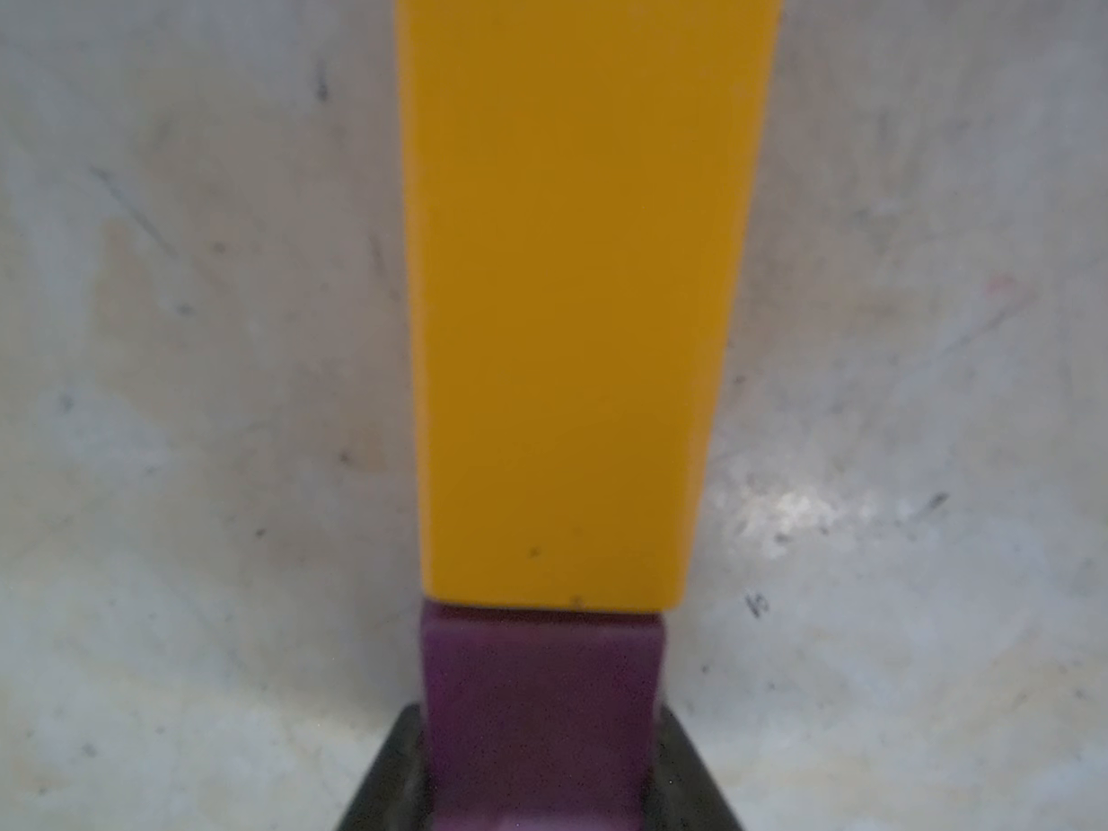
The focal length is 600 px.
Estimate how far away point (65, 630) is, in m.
0.087
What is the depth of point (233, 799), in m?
0.102
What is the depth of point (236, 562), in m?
0.081
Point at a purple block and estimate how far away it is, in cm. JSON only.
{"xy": [541, 683], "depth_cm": 7.0}
